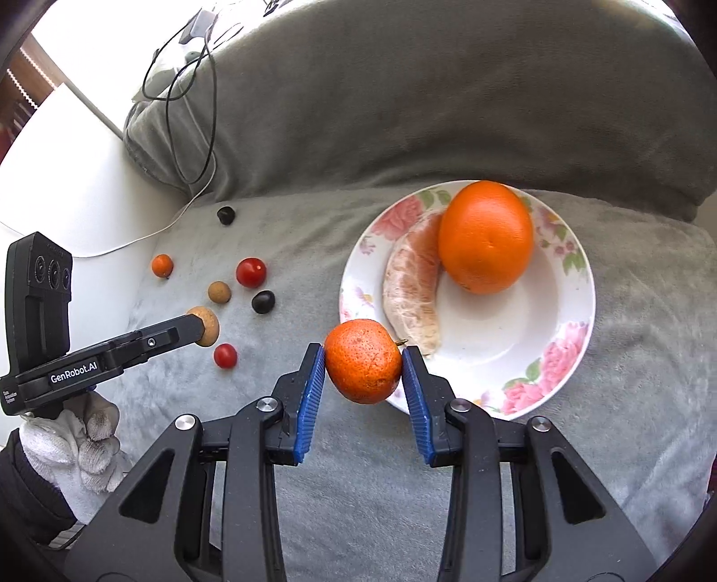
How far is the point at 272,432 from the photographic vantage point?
0.07 meters

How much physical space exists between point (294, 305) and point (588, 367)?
0.25 metres

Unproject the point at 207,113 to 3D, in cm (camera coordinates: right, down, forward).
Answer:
(-18.3, -20.2, 24.7)

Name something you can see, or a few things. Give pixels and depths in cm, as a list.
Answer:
- small mandarin (363, 360): 11.1 cm
- grey cushion (448, 98): 18.1 cm
- flowered plate (564, 309): 14.6 cm
- peeled citrus segment (414, 285): 18.5 cm

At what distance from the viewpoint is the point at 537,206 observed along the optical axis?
171 mm

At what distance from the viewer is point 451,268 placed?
0.17 metres

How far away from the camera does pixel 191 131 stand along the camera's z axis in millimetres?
283

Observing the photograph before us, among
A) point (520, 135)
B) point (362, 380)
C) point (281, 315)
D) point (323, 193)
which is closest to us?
point (362, 380)

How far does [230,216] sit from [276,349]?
0.20 meters

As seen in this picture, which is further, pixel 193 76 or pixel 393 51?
pixel 193 76

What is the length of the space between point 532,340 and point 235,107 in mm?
353

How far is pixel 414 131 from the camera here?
225 millimetres

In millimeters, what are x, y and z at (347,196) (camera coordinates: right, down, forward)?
(-13, -89, 278)

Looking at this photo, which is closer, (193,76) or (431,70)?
(431,70)

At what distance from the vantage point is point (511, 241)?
5.53 inches

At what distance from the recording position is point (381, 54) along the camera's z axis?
0.16m

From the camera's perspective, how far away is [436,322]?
0.19 metres

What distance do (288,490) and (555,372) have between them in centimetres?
21.5
